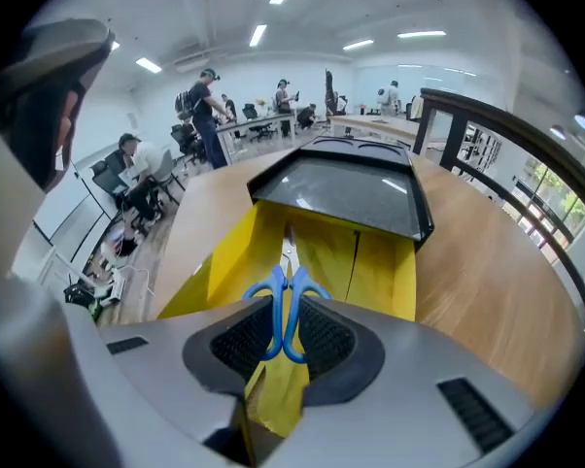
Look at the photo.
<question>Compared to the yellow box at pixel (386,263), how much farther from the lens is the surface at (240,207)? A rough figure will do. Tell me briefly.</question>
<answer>I'd say 11 cm.</answer>
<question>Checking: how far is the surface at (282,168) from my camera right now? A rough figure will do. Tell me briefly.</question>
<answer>Around 22 cm.</answer>
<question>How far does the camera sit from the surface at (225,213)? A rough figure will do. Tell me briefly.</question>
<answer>The surface at (225,213) sits about 26 cm away.</answer>
